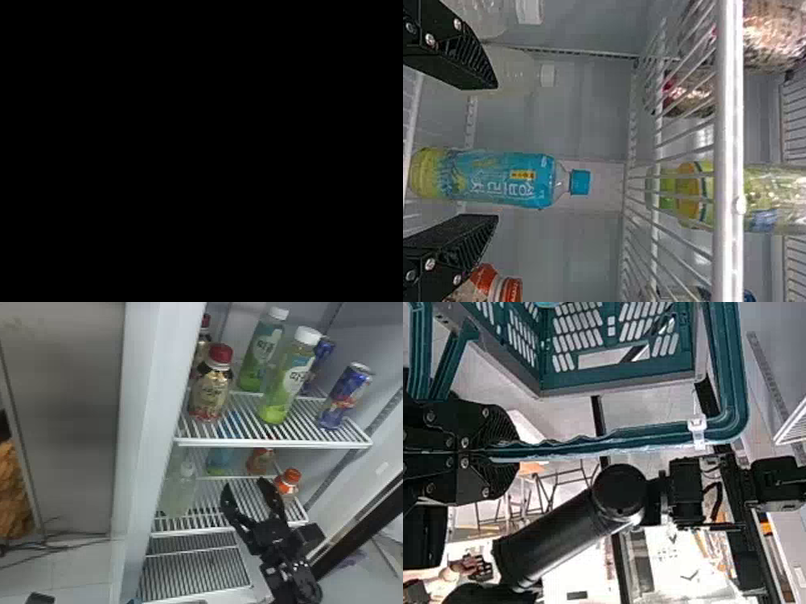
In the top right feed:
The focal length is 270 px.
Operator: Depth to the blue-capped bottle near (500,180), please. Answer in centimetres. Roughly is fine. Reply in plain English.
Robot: The blue-capped bottle near (500,180) is at a depth of 30cm.
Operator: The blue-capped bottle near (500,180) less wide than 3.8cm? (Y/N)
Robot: N
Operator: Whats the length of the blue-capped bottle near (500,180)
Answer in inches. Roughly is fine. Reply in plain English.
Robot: The maximum extent of the blue-capped bottle near (500,180) is roughly 8in.
